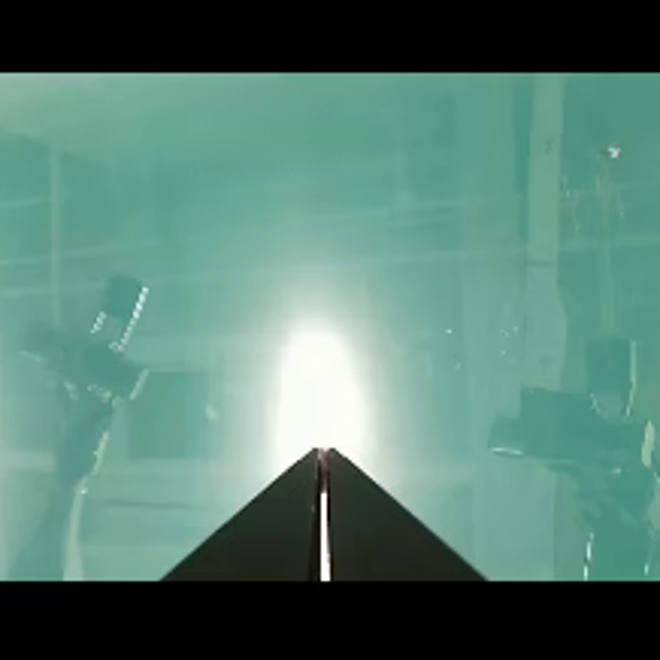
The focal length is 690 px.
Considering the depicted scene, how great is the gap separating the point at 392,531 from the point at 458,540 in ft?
0.783

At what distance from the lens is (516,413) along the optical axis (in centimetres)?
33.6

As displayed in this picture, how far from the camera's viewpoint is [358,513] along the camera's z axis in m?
0.129

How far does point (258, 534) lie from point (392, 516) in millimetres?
26

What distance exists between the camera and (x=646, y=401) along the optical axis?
32.0cm

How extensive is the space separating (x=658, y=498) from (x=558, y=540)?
0.047 meters

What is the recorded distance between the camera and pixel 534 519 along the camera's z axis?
333mm

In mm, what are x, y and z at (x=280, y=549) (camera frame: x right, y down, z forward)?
(-8, 36, 111)

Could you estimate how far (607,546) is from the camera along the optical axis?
323 mm

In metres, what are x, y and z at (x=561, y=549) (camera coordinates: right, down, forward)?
(0.108, 0.103, 0.329)

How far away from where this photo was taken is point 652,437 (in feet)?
1.044

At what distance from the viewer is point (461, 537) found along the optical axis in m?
0.343

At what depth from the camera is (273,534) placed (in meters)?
0.117

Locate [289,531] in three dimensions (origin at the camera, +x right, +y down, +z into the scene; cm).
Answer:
(-0.7, 3.5, 11.9)

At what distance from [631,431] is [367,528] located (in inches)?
9.36

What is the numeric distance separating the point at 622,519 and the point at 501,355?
3.59 inches

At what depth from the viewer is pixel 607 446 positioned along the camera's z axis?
1.064 feet

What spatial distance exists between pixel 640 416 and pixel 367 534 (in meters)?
0.240
